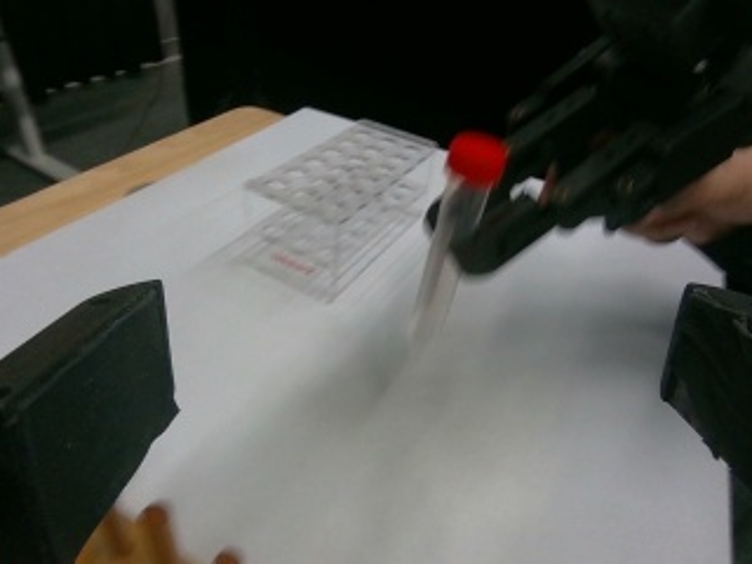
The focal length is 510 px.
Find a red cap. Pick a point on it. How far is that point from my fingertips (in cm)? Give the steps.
Where the fingertips would meet: pixel (412, 316), depth ≈ 11.4 cm
Red cap: pixel (478, 149), depth ≈ 18.2 cm
Ahead = object depth − fingertip depth = 18.2 − 11.4 = 6.8 cm
Right of the fingertips ≈ 2.9 cm
Down from the fingertips ≈ -5.5 cm
Straight-line distance = √(ahead² + right² + down²) = √(6.8² + 2.9² + (-5.5)²) = 9.2 cm
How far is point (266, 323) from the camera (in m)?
0.355
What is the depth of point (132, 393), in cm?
7.9
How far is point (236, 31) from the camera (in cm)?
137.4
